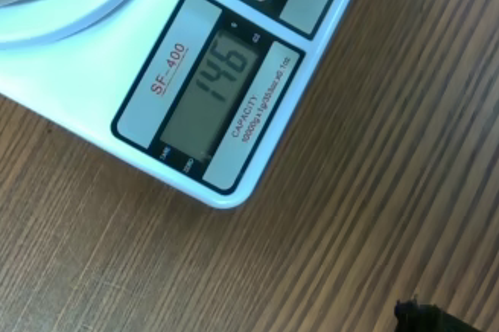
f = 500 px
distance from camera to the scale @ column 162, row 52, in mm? 198
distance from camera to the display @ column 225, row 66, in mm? 201
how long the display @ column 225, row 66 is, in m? 0.052
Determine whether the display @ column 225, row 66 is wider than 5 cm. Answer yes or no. No
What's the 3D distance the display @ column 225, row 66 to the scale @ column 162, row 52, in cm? 2.6
